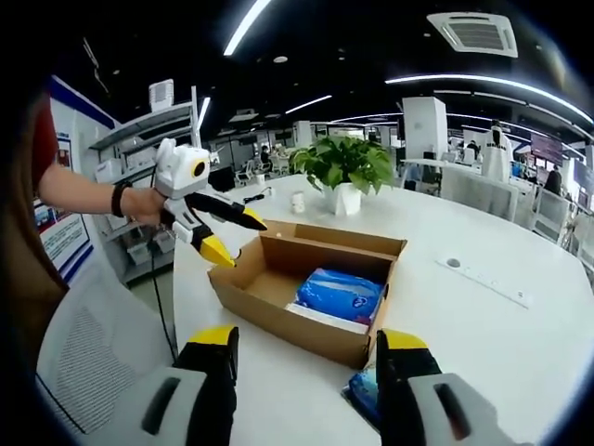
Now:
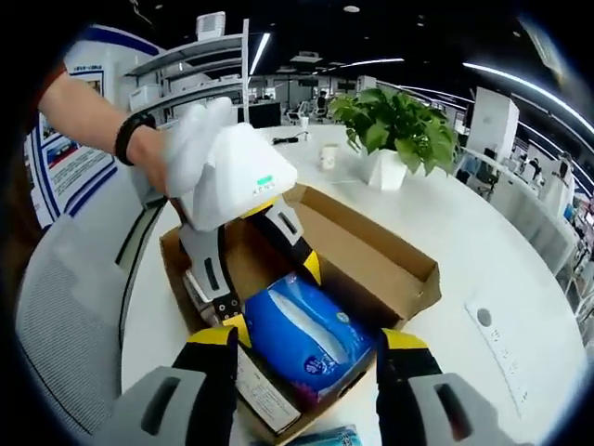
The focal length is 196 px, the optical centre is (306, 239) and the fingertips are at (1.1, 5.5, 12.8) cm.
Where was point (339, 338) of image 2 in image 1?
[363, 285]
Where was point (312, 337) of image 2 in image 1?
[348, 290]
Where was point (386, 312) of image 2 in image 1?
[382, 262]
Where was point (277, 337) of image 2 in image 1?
[328, 301]
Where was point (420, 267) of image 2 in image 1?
[394, 247]
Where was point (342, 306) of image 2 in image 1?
[356, 274]
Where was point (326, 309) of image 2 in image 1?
[347, 276]
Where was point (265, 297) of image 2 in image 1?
[307, 284]
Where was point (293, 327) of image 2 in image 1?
[334, 290]
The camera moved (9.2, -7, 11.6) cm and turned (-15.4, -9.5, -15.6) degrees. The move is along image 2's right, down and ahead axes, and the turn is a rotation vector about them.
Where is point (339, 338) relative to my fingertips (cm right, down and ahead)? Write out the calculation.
In image 1: (363, 285)
Lens distortion: small
Without the rotation = (363, 285) rotated by (15.4, 9.5, 15.6) degrees = (389, 251)
Disparity in y = 251 − 338 = -87 px
Pixels from centre = 251 − 239 = 12 px
Depth = (focal length × move down − pixels from centre × move ahead) / disparity = (196 × (-7) − 12 × 11.6) / (-87) = (-1372 − 139.2) / (-87) = -1511.2 / (-87) = 17.4 cm
Right of the camera ≈ 3.2 cm
Down from the camera ≈ 9.7 cm
From the fingertips = (right, down, depth) − fingertips = (3.2, 9.7, 17.4) − (1.1, 5.5, 12.8) = (2.1, 4.2, 4.6) cm
Would the fingertips close on that exact spot? no
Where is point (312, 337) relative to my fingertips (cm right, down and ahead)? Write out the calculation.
In image 1: (348, 290)
Lens distortion: small
Without the rotation = (348, 290) rotated by (15.4, 9.5, 15.6) degrees = (372, 252)
Disparity in y = 252 − 337 = -85 px
Pixels from centre = 252 − 239 = 13 px
Depth = (focal length × move down − pixels from centre × move ahead) / disparity = (196 × (-7) − 13 × 11.6) / (-85) = (-1372 − 150.8) / (-85) = -1522.8 / (-85) = 17.9 cm
Right of the camera ≈ 0.6 cm
Down from the camera ≈ 9.8 cm
From the fingertips = (right, down, depth) − fingertips = (0.6, 9.8, 17.9) − (1.1, 5.5, 12.8) = (-0.5, 4.3, 5.1) cm
Would the fingertips close on that exact spot? no
